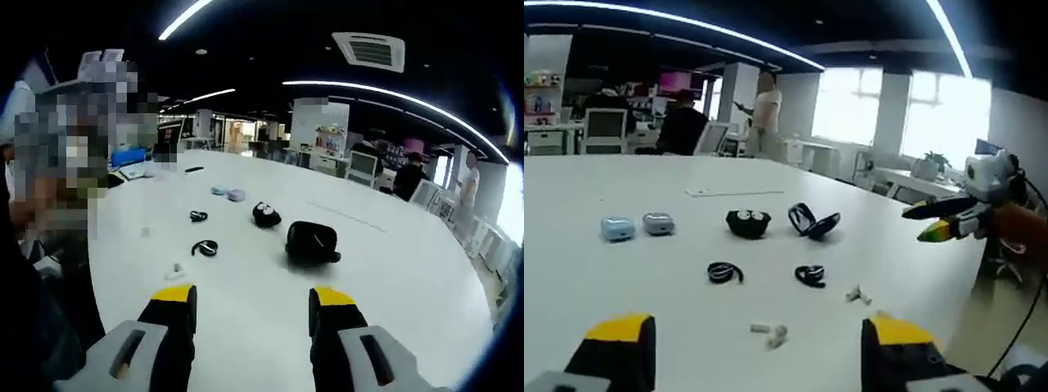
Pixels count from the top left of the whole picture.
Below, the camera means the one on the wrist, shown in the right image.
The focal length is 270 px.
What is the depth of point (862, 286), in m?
0.33
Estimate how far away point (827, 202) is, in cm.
73.7
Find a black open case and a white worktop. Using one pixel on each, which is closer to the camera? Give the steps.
Black open case: pixel (748, 224), depth ≈ 43.5 cm
White worktop: pixel (534, 254), depth ≈ 25.5 cm
Comparison: 25.5 < 43.5
Closer to the camera: white worktop
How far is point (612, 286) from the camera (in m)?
0.25
